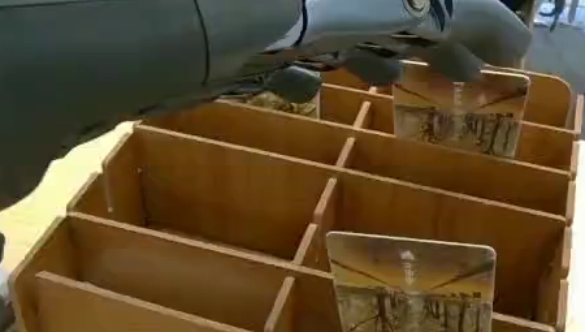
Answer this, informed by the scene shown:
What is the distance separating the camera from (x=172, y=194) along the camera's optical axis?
0.27m

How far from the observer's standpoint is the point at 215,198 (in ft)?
0.86

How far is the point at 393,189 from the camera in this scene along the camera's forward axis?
225mm

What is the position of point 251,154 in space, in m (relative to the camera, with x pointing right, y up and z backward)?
(-0.016, 0.005, -0.244)

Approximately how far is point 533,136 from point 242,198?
0.13 metres

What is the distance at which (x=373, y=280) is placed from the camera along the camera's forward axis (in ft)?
0.58

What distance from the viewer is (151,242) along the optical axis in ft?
0.73

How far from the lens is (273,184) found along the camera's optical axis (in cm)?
24.6

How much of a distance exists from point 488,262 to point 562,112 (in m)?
0.13

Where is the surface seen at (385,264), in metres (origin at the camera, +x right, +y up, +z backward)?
(0.029, -0.030, -0.170)

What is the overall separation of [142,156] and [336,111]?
0.09 m

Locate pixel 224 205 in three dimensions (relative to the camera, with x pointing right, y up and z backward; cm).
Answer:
(-2.9, -1.8, -26.0)

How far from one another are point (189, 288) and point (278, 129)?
0.08 metres

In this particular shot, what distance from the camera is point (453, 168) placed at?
0.23 metres

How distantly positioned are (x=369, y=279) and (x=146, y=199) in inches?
5.40

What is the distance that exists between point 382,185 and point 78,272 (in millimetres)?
130

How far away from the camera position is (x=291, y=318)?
207mm

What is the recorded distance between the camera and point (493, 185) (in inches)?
9.06
